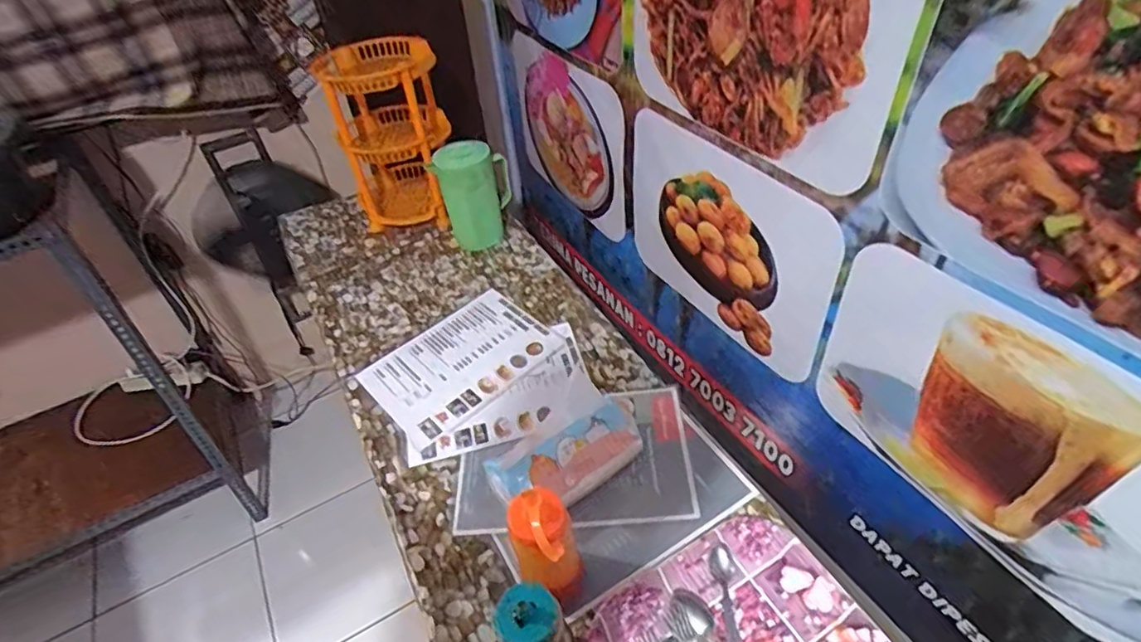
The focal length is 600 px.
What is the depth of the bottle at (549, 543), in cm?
64.6
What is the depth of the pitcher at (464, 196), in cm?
119.6
